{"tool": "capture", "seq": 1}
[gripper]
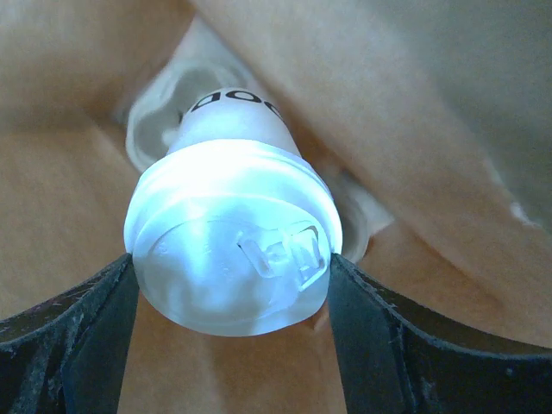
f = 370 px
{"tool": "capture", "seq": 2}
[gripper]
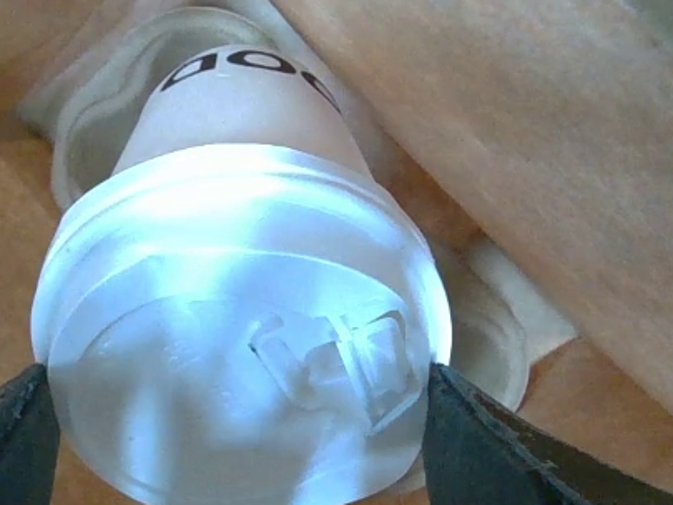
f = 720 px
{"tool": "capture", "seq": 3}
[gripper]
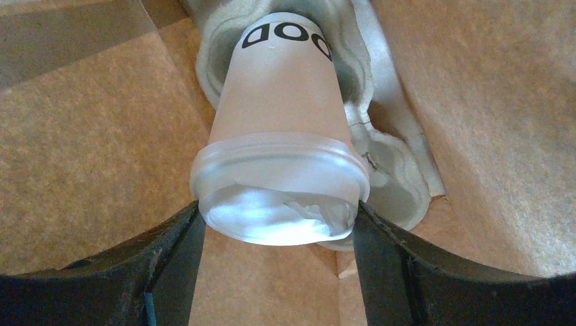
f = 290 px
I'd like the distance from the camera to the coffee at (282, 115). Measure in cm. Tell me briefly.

Close to 13.1 cm.

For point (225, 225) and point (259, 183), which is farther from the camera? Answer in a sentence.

That would be point (225, 225).

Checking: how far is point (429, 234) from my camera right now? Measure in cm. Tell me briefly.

Maybe 29.8 cm.

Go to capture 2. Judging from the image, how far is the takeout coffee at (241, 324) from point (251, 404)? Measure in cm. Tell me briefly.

Roughly 1.7 cm.

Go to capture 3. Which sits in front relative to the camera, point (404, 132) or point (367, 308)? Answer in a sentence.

Point (367, 308) is nearer the lens.

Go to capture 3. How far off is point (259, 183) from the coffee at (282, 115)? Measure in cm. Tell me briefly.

Around 3.4 cm.

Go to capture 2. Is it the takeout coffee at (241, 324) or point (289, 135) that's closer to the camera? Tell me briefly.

Should be the takeout coffee at (241, 324).

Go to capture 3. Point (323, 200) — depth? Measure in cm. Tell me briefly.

Roughly 12.0 cm from the viewpoint.

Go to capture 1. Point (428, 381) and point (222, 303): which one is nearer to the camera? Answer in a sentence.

Pretty sure it's point (428, 381).

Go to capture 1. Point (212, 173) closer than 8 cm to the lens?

Nope

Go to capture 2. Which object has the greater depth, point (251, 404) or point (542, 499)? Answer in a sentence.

It would be point (251, 404).

